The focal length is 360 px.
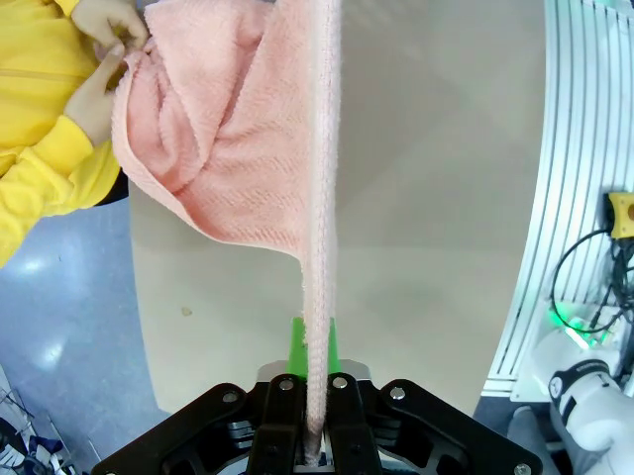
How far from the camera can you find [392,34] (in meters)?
0.396

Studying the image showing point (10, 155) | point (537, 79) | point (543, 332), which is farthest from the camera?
point (543, 332)

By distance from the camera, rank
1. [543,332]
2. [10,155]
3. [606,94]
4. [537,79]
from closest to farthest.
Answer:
1. [10,155]
2. [537,79]
3. [606,94]
4. [543,332]

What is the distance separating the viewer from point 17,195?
1.041 ft

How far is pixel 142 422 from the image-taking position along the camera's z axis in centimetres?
196.6

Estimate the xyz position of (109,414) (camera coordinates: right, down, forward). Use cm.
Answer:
(-145.1, 119.8, 202.9)

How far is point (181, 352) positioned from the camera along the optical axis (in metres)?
0.590

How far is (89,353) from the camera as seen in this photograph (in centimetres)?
188.4

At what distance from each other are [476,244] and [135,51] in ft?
1.737

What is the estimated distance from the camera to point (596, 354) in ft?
1.603

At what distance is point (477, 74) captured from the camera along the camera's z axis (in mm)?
391

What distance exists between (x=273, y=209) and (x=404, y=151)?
186 millimetres

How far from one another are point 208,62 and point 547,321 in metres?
0.730

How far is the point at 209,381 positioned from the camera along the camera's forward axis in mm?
598

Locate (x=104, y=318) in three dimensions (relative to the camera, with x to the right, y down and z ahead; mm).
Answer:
(-1198, 423, 1761)

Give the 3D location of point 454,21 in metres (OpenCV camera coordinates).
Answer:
(0.176, -0.285, 0.375)

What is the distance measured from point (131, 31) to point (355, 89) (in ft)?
1.019

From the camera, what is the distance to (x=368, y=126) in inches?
17.14

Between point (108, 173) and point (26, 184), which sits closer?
point (26, 184)

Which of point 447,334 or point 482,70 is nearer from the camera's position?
point 482,70

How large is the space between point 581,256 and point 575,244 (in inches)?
1.23

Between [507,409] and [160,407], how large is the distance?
5.179ft
